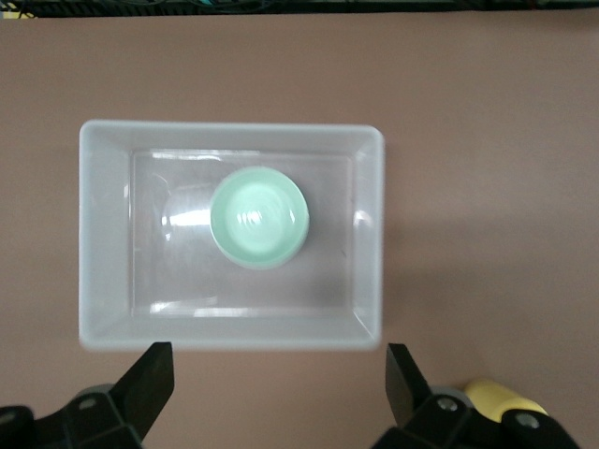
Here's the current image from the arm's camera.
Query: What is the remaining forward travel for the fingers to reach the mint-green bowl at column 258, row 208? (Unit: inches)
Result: 12.8
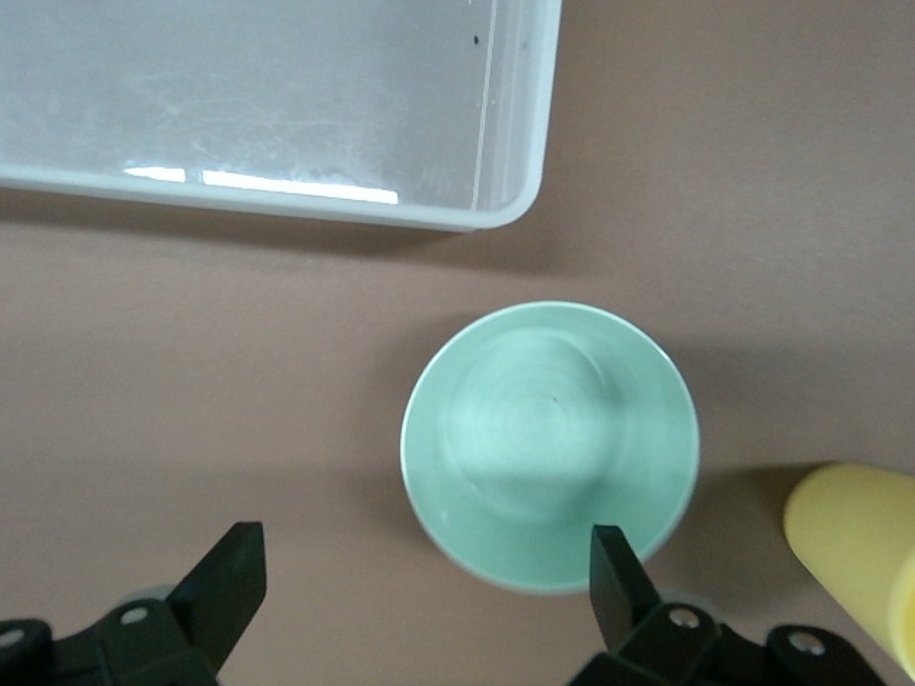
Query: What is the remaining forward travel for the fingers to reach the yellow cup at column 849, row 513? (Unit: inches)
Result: 2.7
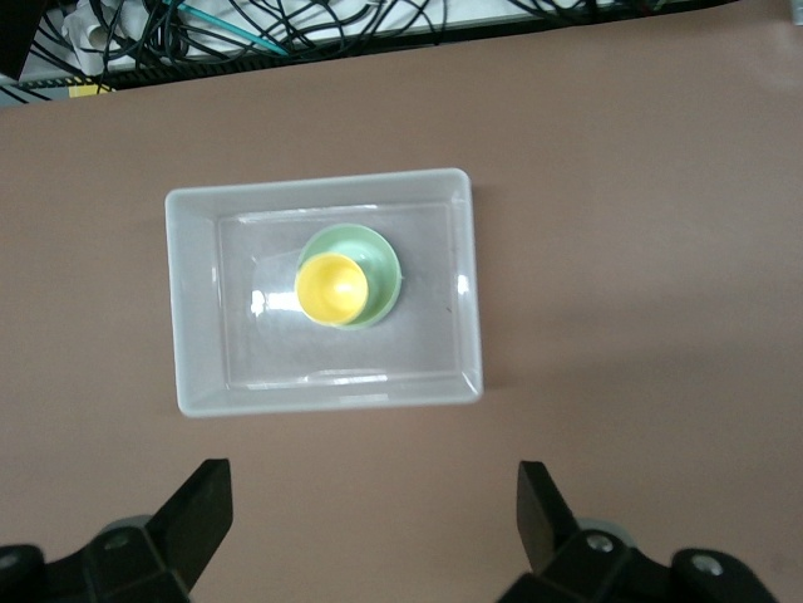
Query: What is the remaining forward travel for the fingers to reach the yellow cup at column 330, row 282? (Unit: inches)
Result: 14.5
